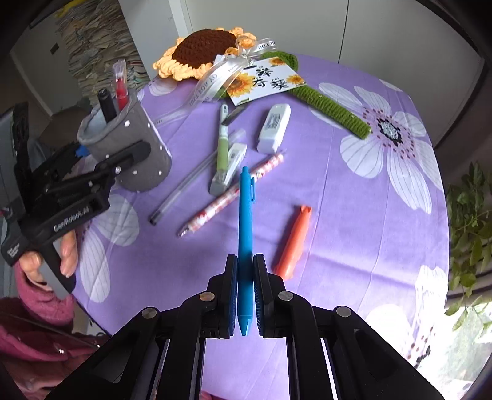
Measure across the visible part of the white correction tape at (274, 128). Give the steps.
Actual size ≈ 2.6 cm
Opposite edges: (263, 124), (285, 132)
Size in pixels = √((285 - 263)² + (132 - 124)²) = 23 px
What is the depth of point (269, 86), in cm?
22.0
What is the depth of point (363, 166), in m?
0.19
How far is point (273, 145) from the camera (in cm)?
19.0
